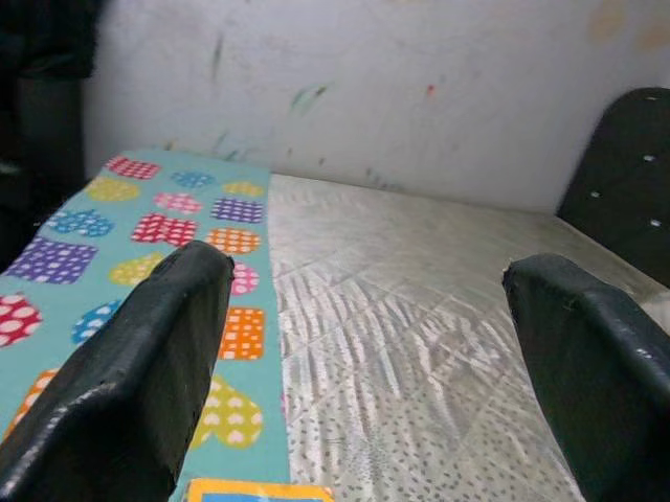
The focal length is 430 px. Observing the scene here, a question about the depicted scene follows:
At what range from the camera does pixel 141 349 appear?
0.060m

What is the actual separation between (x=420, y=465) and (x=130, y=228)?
723 millimetres

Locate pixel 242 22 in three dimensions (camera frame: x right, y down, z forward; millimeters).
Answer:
(-282, -661, 1260)

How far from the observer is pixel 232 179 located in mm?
1282

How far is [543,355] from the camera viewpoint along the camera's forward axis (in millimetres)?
88

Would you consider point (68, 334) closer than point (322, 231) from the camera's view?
Yes

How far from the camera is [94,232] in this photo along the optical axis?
859mm

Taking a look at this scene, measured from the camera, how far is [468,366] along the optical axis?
74.4cm

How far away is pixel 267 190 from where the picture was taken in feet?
4.179

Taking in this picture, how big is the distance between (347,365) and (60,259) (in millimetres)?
540

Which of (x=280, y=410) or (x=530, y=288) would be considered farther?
(x=280, y=410)

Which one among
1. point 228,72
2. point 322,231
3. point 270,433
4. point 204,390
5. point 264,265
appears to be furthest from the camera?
point 228,72

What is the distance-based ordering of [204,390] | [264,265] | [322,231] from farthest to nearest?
[322,231], [264,265], [204,390]

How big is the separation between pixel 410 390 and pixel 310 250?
440 mm

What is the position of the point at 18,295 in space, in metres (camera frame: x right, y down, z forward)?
(-0.493, 0.076, 0.659)

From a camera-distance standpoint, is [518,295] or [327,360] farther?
[327,360]

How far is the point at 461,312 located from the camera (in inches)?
35.53

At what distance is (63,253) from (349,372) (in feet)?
1.836

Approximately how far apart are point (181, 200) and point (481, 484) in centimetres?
88.8

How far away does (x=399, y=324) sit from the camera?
81.2cm

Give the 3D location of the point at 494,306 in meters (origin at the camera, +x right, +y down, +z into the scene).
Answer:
(0.349, 0.135, 0.954)

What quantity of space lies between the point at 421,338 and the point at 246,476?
1.346 ft

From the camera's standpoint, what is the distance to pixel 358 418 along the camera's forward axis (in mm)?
589
